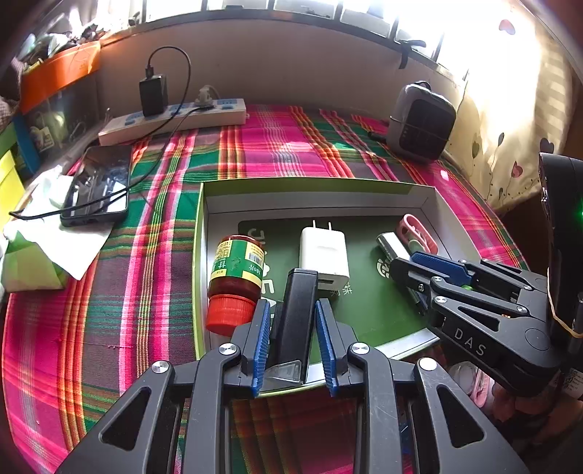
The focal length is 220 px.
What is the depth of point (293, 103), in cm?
42.0
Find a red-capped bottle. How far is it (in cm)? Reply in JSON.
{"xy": [237, 267], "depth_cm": 11.9}
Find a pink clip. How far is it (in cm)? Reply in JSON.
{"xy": [411, 229], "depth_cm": 18.3}
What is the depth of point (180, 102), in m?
0.365
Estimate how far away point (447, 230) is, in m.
0.199
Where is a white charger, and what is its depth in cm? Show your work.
Position in the image: (323, 247)
Endpoints: (324, 228), (324, 289)
Apparent size = 289 - 228 = 61 px
Actual size: about 4.4 cm
Depth = focal length * actual size / apparent size = 220 * 4.4 / 61 = 15.9 cm
